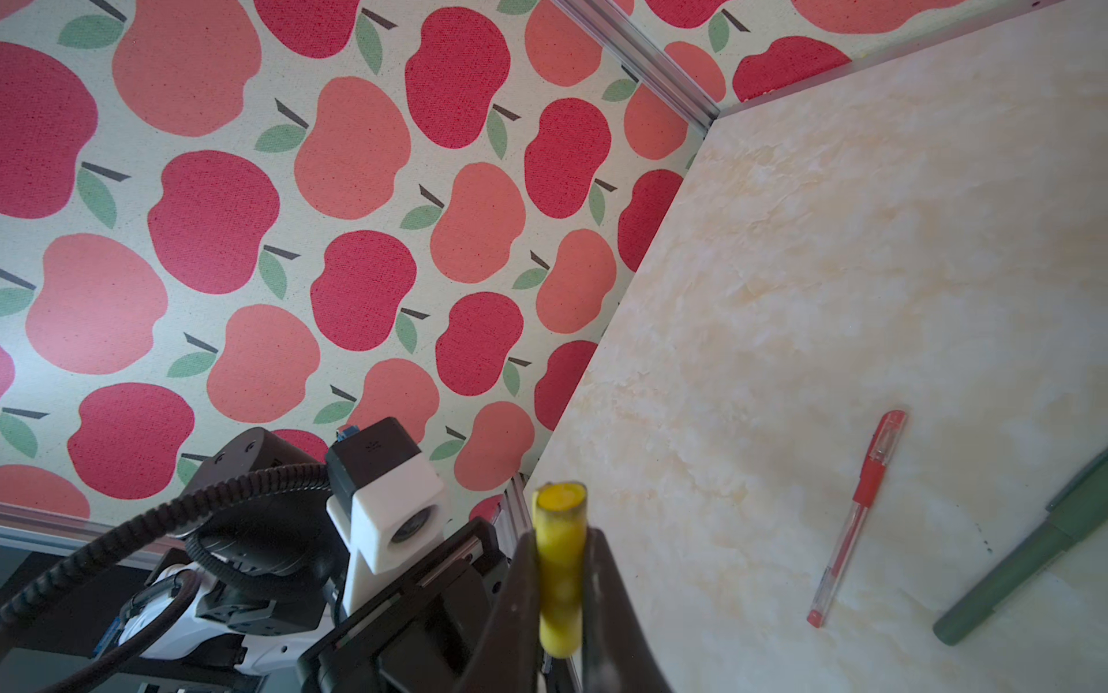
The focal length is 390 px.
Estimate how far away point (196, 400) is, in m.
0.585
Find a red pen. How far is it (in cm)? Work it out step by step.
Location: (886, 434)
Edge pixels: (810, 623), (897, 410)
Size in pixels = √((897 - 810)² + (623 - 410)²) = 230 px
Real size ≈ 15.3 cm
Distance from the camera = focal length · real size / size in pixels = 390 · 15.3 / 230 = 25.9 cm
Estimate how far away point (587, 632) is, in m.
0.073
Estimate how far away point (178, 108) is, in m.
0.495
